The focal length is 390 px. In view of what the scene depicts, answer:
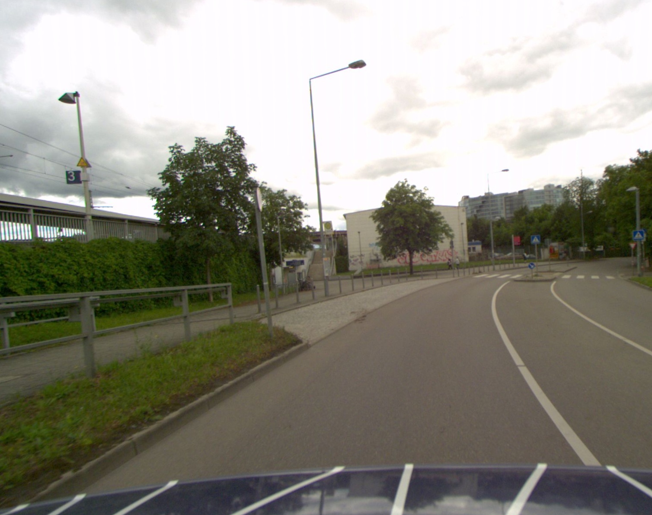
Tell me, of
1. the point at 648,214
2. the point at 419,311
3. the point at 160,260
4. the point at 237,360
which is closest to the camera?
the point at 237,360

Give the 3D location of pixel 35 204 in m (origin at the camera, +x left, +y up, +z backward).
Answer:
(19.80, 3.68, -33.21)

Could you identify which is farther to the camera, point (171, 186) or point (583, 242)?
point (583, 242)

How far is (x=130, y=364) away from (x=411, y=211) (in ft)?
121

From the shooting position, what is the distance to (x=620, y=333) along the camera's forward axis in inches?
295

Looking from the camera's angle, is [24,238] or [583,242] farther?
[583,242]

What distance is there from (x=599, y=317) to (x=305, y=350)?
8.24 m

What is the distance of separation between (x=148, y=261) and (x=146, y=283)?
0.96 meters

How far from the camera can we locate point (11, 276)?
497 inches

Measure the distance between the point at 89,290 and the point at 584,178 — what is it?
230ft

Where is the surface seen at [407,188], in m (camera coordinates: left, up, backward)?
(-9.82, 7.96, -44.90)

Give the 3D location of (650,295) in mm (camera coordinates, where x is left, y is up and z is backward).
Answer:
(-13643, -1562, -14052)

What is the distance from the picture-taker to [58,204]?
35.1 metres

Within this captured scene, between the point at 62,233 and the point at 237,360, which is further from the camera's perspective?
the point at 62,233

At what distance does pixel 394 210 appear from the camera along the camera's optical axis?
42843mm

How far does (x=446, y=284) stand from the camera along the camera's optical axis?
81.7ft

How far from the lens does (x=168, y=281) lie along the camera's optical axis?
21033mm

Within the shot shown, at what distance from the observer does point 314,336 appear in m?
9.23

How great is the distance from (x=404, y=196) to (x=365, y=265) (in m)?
20.0

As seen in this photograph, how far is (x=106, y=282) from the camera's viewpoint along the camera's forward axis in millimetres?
16381

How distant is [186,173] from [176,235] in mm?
3126

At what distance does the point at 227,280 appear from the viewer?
90.2ft

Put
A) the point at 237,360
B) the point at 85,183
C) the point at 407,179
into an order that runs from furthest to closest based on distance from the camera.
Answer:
1. the point at 407,179
2. the point at 85,183
3. the point at 237,360
